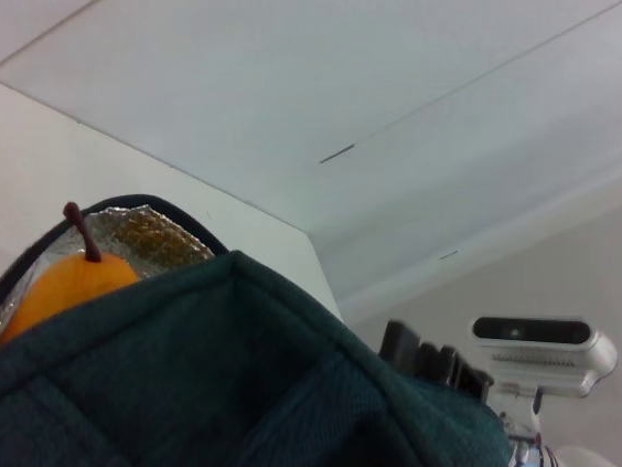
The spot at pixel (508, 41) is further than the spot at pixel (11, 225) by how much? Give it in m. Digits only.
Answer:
0.230
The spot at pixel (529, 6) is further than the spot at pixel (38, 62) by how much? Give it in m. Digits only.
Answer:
0.140
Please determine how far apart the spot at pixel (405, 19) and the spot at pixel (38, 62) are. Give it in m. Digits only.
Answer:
0.281
